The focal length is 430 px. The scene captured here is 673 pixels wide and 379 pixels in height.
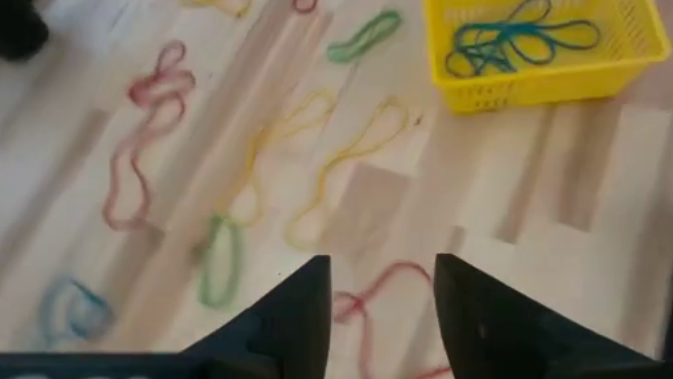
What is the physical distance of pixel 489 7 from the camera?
36.0 centimetres

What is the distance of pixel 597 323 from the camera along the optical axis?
0.27 meters

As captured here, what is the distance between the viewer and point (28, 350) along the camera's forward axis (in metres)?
0.36

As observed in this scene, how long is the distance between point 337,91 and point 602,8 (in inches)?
8.93

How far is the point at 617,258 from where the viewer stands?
284 mm

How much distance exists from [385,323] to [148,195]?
0.24 m

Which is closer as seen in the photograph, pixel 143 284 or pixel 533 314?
pixel 533 314

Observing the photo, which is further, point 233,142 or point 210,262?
point 233,142

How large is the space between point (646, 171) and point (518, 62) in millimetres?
128

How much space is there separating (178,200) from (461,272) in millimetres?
335

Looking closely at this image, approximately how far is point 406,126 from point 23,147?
39.2 centimetres

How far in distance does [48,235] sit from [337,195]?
27.2cm

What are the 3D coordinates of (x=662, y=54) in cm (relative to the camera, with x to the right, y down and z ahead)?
(21.1, -8.8, 27.3)

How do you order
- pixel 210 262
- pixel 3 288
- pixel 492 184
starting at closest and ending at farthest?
pixel 492 184
pixel 210 262
pixel 3 288

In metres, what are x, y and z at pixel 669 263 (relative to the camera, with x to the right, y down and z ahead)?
(0.220, 0.049, 0.276)

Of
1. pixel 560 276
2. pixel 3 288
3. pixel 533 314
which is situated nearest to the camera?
pixel 533 314

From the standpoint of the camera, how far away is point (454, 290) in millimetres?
89

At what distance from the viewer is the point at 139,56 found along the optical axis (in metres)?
0.47

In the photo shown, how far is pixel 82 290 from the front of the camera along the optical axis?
36.9cm

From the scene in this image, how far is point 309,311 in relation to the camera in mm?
75

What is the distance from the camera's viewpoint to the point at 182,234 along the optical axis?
368mm

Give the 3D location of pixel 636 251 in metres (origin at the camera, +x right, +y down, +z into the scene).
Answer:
(0.202, 0.042, 0.283)

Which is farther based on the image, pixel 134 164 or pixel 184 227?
pixel 134 164
